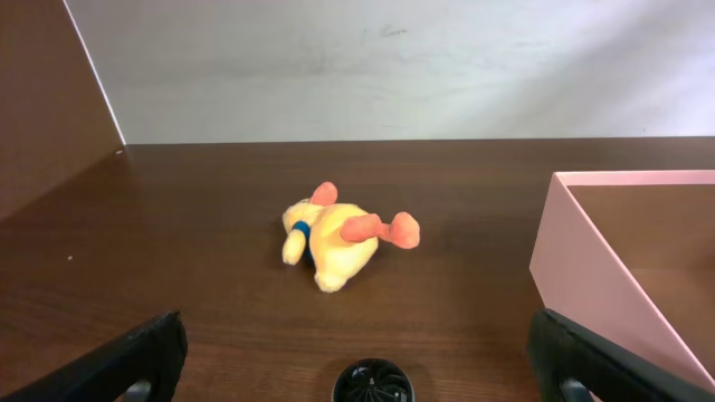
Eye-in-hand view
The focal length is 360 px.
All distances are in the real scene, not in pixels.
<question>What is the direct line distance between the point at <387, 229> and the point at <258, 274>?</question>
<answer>Roughly 13.9 cm.</answer>
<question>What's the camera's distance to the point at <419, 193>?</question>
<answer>Roughly 46.8 cm.</answer>
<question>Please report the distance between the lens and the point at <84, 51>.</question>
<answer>Roughly 60.1 cm.</answer>
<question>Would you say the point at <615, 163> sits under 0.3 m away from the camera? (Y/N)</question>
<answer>N.</answer>
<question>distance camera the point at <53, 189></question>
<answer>Roughly 54.9 cm.</answer>
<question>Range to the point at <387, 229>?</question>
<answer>Roughly 32.3 cm.</answer>
